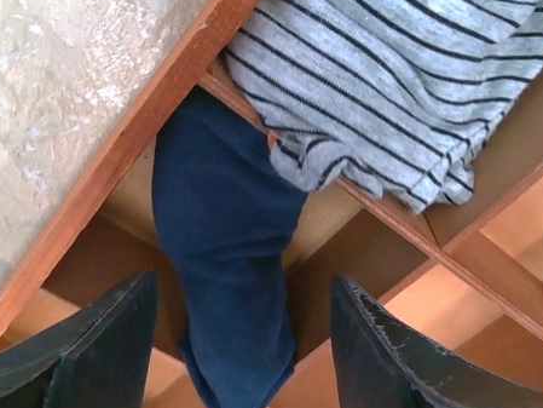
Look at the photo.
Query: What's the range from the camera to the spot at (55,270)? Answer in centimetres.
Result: 16.2 cm
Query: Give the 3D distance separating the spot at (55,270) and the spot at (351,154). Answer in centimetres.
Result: 10.1 cm
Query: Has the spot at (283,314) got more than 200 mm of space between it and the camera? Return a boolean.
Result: false
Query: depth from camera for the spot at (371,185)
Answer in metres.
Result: 0.132 m
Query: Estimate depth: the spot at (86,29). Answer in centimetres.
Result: 16.0 cm
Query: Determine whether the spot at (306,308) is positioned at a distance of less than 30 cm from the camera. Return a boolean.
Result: true
